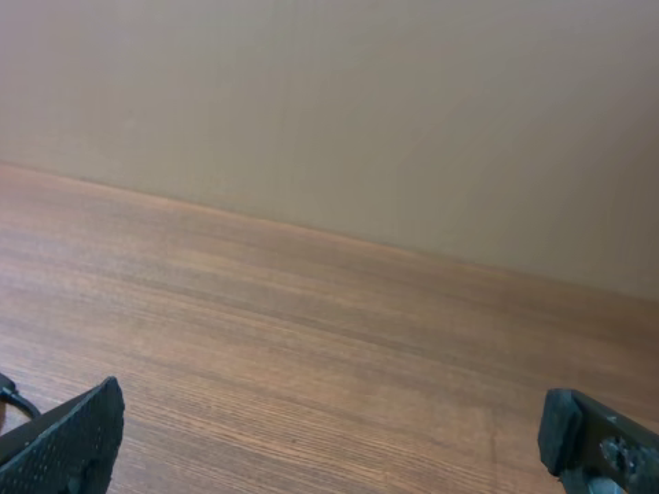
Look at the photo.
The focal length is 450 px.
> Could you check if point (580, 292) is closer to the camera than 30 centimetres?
no
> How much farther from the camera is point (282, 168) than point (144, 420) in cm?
about 32.1 centimetres
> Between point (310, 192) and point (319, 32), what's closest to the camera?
point (319, 32)
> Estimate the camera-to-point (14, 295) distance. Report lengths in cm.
about 42.1 centimetres
